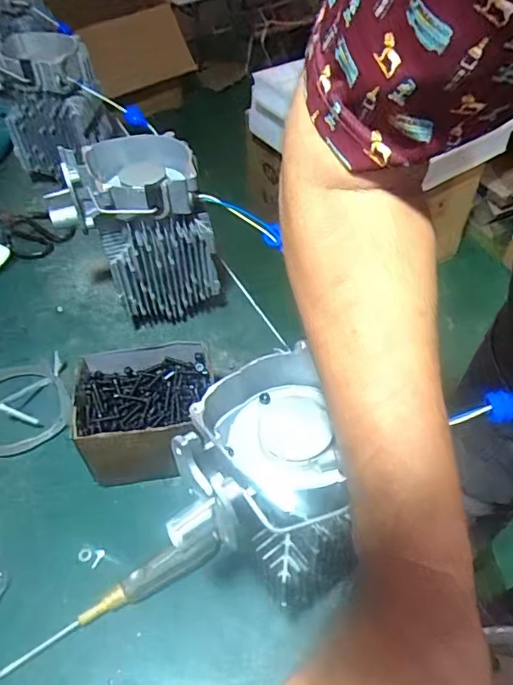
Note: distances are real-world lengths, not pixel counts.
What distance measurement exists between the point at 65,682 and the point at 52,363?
13.10 inches

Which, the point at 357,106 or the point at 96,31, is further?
the point at 96,31

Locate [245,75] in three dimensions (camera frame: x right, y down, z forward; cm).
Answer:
(-5.2, -121.5, 239.4)

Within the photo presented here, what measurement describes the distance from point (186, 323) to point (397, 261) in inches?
17.51

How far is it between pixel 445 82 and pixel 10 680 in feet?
1.68

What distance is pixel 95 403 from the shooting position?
0.53 meters

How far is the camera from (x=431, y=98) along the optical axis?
211 millimetres

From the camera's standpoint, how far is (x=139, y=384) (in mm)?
544

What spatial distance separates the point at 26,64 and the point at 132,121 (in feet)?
0.48

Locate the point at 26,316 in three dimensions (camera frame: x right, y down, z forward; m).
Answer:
(-0.298, -0.034, 0.683)

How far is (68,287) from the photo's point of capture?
71.4 cm

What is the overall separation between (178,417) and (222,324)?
0.19 m

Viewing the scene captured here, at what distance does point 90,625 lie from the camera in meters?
0.45

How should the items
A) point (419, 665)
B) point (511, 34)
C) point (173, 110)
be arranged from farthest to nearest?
point (173, 110) > point (419, 665) > point (511, 34)

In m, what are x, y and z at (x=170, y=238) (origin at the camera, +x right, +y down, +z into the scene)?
(-0.094, -0.114, 0.575)

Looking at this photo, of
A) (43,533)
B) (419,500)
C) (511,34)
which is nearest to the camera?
(511,34)

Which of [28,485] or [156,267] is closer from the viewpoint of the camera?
[28,485]

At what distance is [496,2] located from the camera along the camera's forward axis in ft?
0.56

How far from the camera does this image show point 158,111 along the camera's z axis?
232.8cm

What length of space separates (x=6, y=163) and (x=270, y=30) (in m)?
1.79

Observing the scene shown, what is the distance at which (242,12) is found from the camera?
250.8 cm

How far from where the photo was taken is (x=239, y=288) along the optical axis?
0.71 m

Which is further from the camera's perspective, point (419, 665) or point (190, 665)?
point (190, 665)
